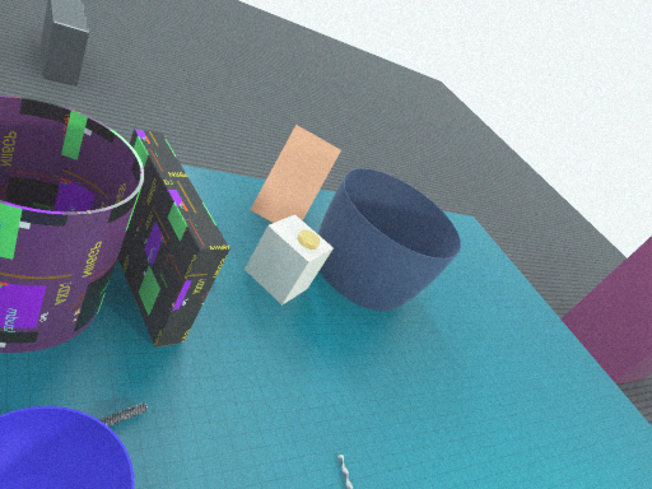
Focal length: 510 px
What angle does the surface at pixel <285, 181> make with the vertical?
28°

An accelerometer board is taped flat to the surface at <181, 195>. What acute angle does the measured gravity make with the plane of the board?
90°

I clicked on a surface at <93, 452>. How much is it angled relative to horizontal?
59°

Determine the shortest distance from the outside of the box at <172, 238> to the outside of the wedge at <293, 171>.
18 cm

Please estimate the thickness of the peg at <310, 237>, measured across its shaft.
3 cm

